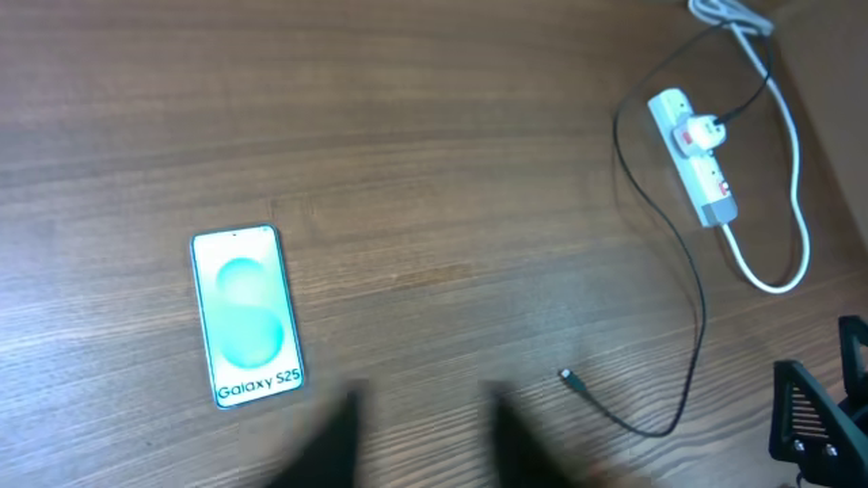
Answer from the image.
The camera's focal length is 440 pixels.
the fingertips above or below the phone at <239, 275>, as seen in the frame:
Below.
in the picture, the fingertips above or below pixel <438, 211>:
Below.
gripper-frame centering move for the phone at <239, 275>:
Left: 166 millimeters / down: 115 millimeters.
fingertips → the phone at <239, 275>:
323 millimeters.
